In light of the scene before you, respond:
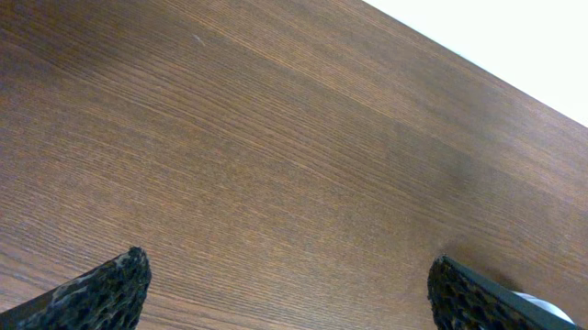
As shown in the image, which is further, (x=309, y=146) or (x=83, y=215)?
(x=309, y=146)

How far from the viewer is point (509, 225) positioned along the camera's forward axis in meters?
0.37

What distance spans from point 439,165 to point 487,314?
31.9 centimetres

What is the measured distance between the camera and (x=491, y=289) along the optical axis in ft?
0.23

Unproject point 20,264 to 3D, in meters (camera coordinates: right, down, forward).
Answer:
(-0.197, 0.071, 0.213)

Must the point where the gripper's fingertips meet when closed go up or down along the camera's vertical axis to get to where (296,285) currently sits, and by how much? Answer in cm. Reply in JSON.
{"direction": "down", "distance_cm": 7.5}

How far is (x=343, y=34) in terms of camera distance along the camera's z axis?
36.7 centimetres

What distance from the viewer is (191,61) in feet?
0.97

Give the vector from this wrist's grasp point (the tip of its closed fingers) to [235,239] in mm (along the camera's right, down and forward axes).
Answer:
(-51, 32, 169)

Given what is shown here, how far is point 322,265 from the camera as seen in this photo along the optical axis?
0.28 metres

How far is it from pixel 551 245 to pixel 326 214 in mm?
322

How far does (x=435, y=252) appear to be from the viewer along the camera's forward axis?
32.6 centimetres

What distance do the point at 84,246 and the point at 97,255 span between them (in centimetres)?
1.2

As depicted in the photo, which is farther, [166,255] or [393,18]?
[393,18]

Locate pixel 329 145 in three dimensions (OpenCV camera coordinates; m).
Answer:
(0.037, -0.022, 0.320)

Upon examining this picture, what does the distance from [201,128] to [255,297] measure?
0.16m

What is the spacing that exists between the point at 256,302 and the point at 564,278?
0.40 meters

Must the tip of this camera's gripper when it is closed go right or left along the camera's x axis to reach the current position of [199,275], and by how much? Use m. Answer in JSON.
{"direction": "left", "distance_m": 0.078}

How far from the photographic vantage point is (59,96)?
0.817 feet

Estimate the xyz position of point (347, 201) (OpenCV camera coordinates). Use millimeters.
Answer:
(55, 37, 309)

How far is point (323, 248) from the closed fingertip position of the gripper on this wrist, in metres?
0.20

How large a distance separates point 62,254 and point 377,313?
27.4 cm

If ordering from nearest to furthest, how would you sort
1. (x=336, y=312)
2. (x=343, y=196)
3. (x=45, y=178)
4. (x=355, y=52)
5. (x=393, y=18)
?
(x=45, y=178) < (x=336, y=312) < (x=343, y=196) < (x=355, y=52) < (x=393, y=18)

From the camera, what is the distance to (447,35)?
40.9cm

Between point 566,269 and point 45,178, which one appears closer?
point 45,178

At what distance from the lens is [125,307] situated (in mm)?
82

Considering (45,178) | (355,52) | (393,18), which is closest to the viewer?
(45,178)
